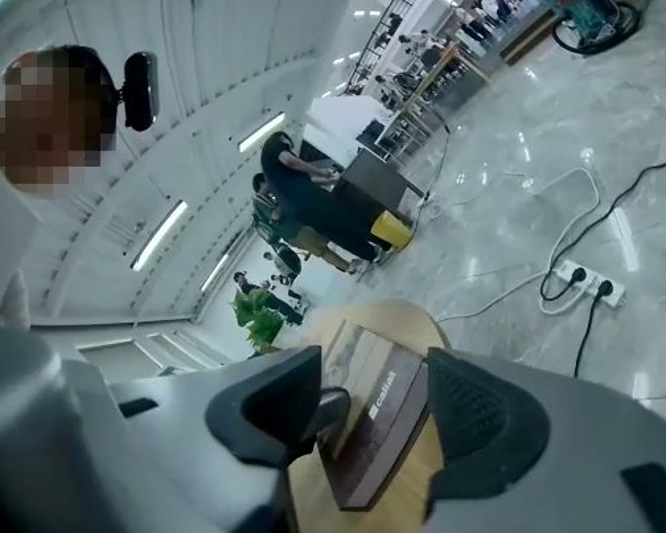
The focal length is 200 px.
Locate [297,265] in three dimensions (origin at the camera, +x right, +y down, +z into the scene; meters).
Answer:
(-0.373, -0.012, 2.149)

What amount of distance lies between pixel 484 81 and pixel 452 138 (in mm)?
1438

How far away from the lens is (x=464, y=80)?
6.266 ft

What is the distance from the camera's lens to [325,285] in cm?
362.1

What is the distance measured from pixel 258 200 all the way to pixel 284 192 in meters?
0.48

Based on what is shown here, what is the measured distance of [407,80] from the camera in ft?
6.62

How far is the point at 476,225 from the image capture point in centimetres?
80.4

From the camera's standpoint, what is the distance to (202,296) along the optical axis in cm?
514.1

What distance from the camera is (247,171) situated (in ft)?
13.38

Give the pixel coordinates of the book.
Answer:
(386, 418)

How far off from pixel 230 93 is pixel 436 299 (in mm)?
3322

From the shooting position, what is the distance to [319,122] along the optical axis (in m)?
4.10

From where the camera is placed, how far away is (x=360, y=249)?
5.978 feet

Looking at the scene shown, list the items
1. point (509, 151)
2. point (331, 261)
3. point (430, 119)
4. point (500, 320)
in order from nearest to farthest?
point (500, 320)
point (509, 151)
point (331, 261)
point (430, 119)

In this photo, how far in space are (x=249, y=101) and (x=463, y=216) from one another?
3505 mm

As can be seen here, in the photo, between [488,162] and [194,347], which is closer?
[488,162]

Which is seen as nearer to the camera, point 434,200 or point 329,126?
point 434,200

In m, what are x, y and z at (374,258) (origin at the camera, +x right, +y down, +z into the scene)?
(0.393, -0.073, 1.871)
